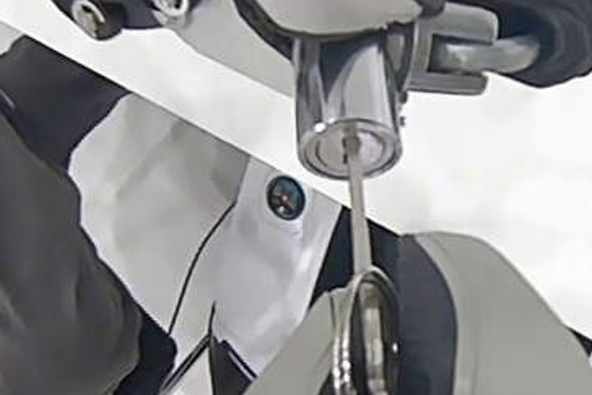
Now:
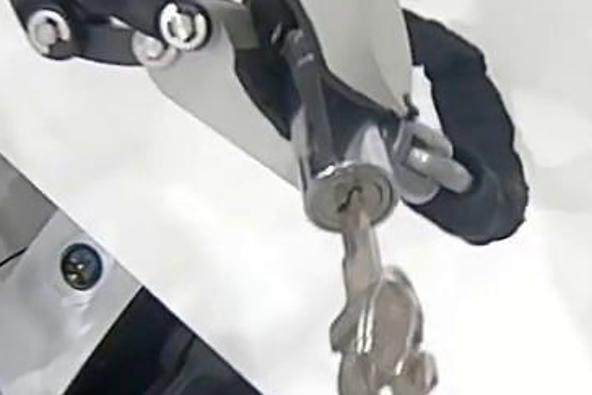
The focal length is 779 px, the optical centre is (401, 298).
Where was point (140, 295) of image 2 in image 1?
[342, 212]
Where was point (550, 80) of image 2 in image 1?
out of view
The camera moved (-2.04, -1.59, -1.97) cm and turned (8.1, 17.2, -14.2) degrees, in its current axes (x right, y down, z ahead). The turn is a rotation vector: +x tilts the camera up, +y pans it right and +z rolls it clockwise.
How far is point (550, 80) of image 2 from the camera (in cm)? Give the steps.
Same point in image 1: out of view, so can't triangulate
Depth by eye ~ 40.2 cm
